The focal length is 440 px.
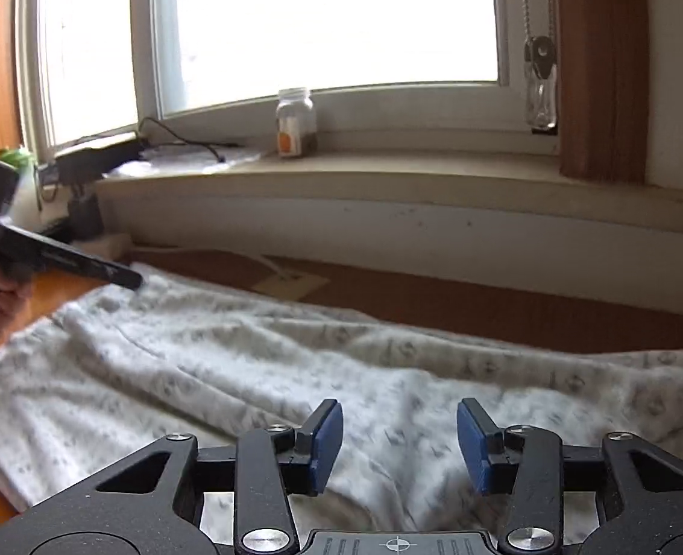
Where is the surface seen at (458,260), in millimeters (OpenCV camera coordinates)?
(113, -17, 427)

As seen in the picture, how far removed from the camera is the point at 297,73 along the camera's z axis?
573mm

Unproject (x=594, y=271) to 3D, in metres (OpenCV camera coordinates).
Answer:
(0.223, -0.008, 0.358)

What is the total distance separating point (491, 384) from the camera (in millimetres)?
252

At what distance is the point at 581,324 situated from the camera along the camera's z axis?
33.9 cm

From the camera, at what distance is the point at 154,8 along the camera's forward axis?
61.8 centimetres

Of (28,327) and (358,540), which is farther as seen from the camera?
(28,327)

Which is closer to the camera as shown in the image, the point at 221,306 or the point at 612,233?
the point at 612,233

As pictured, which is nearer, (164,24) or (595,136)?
(595,136)

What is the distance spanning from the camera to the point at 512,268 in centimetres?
40.0

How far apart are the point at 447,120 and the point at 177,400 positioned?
393mm

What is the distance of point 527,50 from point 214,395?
0.384 m

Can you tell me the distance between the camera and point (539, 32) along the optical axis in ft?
1.257

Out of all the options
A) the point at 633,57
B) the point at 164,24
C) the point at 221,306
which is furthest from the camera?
the point at 164,24

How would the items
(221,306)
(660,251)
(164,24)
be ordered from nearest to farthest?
1. (660,251)
2. (221,306)
3. (164,24)

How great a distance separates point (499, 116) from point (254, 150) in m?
0.317

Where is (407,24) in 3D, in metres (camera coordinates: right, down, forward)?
(0.069, -0.303, 0.475)

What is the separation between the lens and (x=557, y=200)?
0.321 m

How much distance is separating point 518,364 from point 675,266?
202 mm

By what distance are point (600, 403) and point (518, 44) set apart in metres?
0.371

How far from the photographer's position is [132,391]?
29.8cm

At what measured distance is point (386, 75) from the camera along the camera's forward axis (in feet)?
1.694

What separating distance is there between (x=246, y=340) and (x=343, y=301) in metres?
0.109
